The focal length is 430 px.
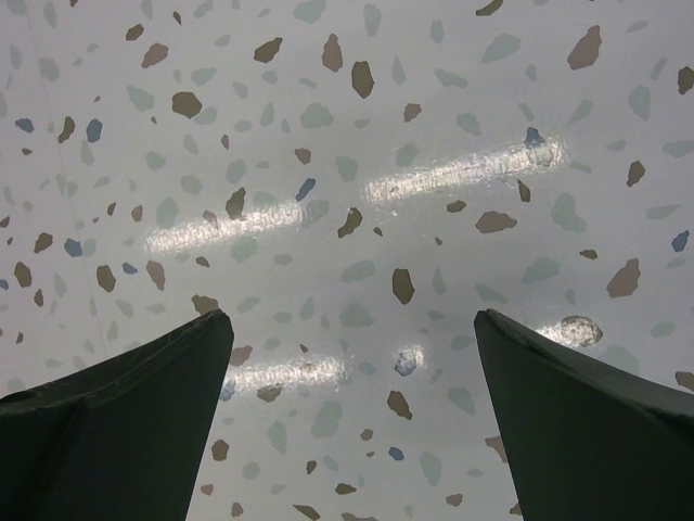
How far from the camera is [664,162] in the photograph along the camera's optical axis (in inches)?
8.28

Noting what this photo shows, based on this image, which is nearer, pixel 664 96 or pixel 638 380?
pixel 638 380

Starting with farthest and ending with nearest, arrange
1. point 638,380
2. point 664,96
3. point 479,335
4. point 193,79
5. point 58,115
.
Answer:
point 58,115 → point 193,79 → point 664,96 → point 479,335 → point 638,380

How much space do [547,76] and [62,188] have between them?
31.2cm

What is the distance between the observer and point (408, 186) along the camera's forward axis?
0.785 feet

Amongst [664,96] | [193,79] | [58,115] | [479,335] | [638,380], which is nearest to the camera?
[638,380]

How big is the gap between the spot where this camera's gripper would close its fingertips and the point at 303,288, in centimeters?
11.3

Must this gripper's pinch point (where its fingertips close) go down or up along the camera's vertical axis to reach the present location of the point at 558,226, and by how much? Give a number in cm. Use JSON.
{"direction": "up", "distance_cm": 3.9}

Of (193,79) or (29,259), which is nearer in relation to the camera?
(193,79)

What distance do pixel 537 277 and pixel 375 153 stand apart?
0.11m

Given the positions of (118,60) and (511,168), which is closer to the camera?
(511,168)

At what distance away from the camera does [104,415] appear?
7.5 centimetres

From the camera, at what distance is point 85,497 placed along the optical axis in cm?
7.1

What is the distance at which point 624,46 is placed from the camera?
0.687 ft

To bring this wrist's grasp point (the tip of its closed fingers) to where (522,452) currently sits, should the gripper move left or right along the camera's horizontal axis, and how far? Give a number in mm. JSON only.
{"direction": "right", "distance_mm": 44}

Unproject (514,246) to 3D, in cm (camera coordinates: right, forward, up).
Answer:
(8.6, 23.0, 1.1)

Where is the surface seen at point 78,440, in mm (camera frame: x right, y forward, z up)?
(-45, 68, -28)

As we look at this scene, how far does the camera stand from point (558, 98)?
0.22 m

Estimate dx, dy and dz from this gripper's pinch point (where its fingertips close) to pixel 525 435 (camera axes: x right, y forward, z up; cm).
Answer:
(4.4, -4.3, -2.5)

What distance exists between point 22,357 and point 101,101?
7.70 inches

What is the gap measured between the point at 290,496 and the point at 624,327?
0.731 feet

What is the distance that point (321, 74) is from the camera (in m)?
0.24

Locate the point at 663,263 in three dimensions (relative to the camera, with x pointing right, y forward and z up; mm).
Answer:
(156, 215, 2)

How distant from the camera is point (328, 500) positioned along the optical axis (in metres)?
0.27

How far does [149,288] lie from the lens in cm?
28.2

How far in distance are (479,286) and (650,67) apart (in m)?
0.14

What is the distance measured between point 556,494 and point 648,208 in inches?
7.09
